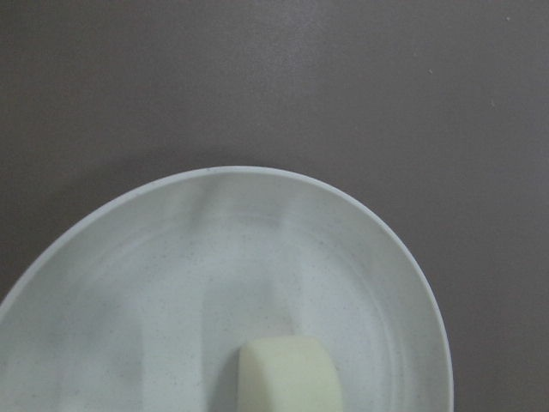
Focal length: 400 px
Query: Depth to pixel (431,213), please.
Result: Looks like 0.233 m.
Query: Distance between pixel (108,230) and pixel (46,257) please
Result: I get 0.022 m.
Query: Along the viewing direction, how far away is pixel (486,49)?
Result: It's roughly 0.263 m from the lens.
